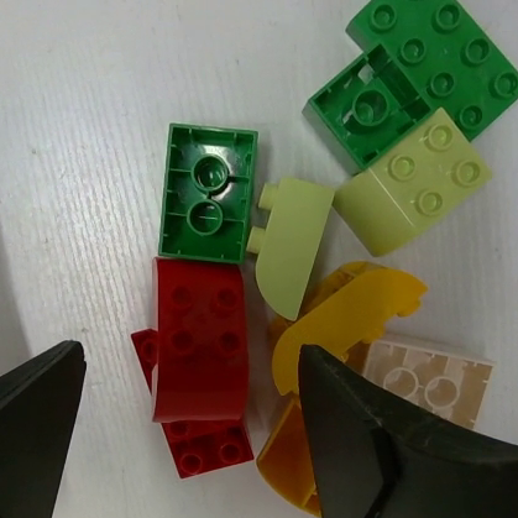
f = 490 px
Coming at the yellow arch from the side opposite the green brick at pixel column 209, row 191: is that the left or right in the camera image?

right

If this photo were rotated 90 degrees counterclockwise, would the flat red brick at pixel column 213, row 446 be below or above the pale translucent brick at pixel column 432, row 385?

below

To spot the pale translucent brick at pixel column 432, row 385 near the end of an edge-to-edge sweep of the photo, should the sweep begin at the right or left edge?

left

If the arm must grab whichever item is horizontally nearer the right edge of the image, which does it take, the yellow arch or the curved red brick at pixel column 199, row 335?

the yellow arch

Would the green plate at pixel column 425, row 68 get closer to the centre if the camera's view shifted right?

yes

